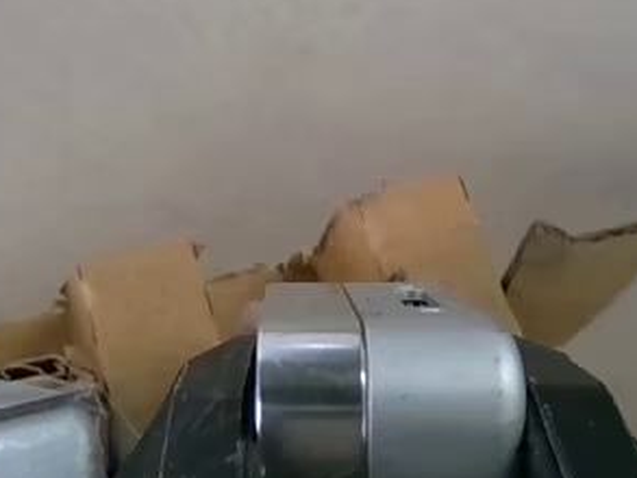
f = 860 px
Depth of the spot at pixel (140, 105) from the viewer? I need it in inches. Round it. 7 in
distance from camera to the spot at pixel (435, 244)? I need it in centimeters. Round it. 13 cm
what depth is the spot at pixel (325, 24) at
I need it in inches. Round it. 8 in
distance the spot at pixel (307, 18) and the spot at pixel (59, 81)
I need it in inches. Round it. 2 in
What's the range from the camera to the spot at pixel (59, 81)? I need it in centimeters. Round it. 17 cm
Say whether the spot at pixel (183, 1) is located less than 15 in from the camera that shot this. yes
